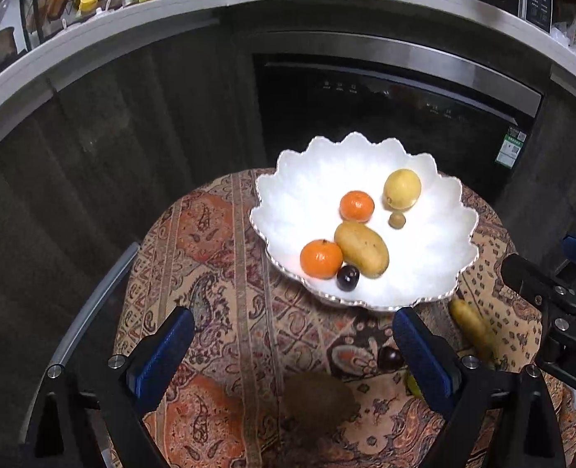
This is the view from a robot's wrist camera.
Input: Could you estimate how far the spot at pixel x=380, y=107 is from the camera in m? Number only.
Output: 0.432
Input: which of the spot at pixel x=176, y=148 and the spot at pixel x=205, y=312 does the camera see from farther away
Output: spot at pixel x=176, y=148
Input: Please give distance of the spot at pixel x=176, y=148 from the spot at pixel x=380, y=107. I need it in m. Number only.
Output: 0.407
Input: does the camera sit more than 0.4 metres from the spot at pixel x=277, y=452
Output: no
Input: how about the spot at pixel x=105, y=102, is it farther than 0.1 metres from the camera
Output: yes
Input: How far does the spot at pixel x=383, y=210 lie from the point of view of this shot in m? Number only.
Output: 0.351
